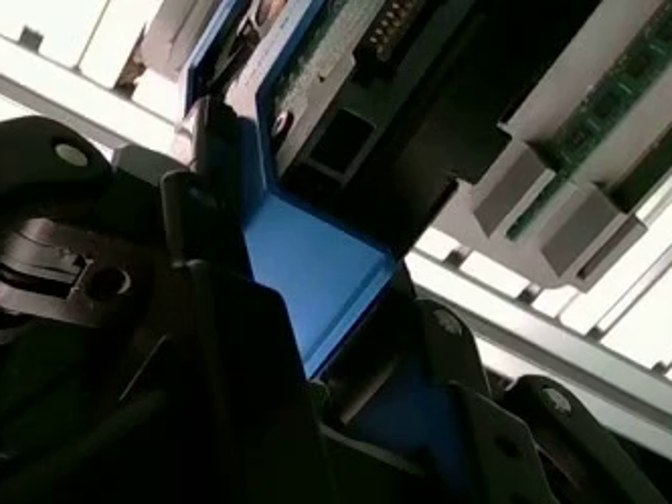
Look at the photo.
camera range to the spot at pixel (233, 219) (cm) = 11.7
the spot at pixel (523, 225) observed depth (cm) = 32.0
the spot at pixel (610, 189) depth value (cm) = 34.2
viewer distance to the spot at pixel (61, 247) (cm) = 10.1
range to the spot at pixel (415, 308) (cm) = 13.0
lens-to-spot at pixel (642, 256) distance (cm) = 37.0
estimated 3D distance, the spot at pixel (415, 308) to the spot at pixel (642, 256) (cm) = 26.9
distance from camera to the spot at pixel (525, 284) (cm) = 37.0
